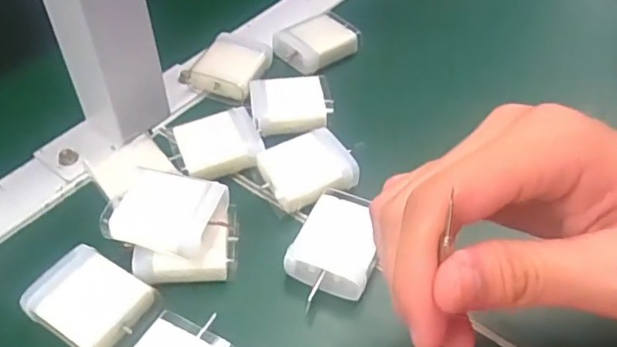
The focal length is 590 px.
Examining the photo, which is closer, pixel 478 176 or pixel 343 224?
pixel 478 176

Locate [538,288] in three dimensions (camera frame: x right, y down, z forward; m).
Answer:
(0.070, 0.035, 0.179)

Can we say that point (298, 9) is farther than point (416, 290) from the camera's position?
Yes

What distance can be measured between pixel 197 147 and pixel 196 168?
0.01 meters

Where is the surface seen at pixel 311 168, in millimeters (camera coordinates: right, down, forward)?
(2, -3, 333)

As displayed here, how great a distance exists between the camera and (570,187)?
0.604ft

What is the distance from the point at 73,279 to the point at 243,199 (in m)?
0.10

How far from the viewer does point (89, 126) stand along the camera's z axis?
15.05 inches

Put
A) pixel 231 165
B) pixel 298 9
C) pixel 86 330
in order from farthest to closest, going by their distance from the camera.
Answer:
pixel 298 9 → pixel 231 165 → pixel 86 330

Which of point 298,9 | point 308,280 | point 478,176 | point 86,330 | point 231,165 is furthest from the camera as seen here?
point 298,9

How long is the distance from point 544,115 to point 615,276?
53mm

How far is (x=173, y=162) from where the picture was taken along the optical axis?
0.34 m

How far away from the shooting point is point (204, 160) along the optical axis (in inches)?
13.53

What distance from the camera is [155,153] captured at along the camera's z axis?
346mm

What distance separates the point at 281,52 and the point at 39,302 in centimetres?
24.0

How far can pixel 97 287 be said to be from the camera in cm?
28.2

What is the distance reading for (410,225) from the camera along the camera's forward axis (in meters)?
0.18

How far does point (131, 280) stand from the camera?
0.28 meters

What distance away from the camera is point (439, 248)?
180 mm

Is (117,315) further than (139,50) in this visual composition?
No

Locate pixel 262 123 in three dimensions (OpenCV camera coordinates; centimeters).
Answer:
(-2.8, -3.1, 36.1)

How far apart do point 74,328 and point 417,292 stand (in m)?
0.17
